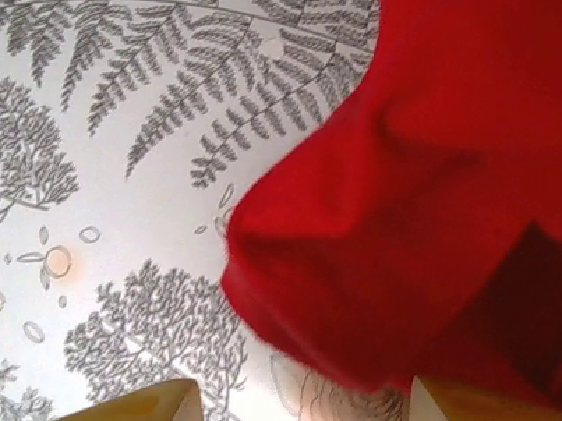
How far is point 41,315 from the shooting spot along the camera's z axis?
0.165 metres

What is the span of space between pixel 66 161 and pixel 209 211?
5.0cm

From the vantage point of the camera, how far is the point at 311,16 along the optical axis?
14.3 centimetres

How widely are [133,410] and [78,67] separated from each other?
0.118 metres

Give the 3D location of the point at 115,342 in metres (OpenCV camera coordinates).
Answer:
(-0.047, 0.037, 0.157)

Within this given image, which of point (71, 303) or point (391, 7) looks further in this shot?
point (71, 303)

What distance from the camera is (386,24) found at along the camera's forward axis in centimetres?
13.0

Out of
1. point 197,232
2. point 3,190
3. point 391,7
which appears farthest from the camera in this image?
point 3,190

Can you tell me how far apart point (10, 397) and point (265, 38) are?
0.131 meters

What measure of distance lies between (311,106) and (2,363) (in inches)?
4.79

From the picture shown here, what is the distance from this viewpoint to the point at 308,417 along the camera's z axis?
139 millimetres

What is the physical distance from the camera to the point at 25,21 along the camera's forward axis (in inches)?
6.77

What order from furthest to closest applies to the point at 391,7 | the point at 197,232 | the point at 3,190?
the point at 3,190 > the point at 197,232 > the point at 391,7

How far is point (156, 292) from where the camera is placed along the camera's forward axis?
0.504 ft

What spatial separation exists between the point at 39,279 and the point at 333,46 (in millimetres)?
110

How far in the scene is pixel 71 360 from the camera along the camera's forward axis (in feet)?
0.530

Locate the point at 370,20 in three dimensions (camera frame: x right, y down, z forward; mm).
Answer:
(23, -49, 138)

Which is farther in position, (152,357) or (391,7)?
(152,357)

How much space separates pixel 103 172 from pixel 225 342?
0.199 ft

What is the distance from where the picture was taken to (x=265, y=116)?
0.146 m

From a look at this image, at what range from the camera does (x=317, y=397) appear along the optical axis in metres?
0.138

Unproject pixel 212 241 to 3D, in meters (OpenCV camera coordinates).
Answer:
(-0.018, 0.008, 0.149)

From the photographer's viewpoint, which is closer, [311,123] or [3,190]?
[311,123]
